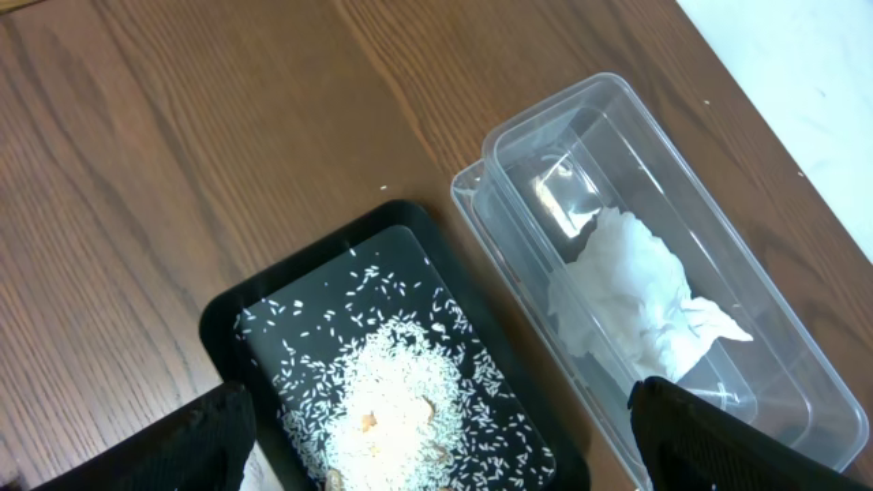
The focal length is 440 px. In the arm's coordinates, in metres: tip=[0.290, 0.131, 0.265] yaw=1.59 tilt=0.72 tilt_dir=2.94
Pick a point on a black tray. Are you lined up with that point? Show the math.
Black tray: pixel (232, 355)
Spot straight below the gripper: (371, 366)
Gap right in the image: about -0.108 m
Gap up in the image: about 0.006 m
Image right, in the arm's axes = (cos(yaw), sin(yaw)) = (cos(1.59), sin(1.59)) = (-0.019, 1.000)
Image up, in the arm's axes = (-sin(yaw), cos(yaw)) = (-1.000, -0.019)
Move = gap right * image right + gap up * image up = -0.108 * (-0.019, 1.000) + 0.006 * (-1.000, -0.019) = (-0.004, -0.108) m
Goal = tip + move = (0.290, 0.131) + (-0.004, -0.108) = (0.286, 0.023) m
Length of the move = sqrt((-0.004)^2 + (-0.108)^2) = 0.108 m
Lined up (within 0.02 m)? 0.108 >= 0.02, so no
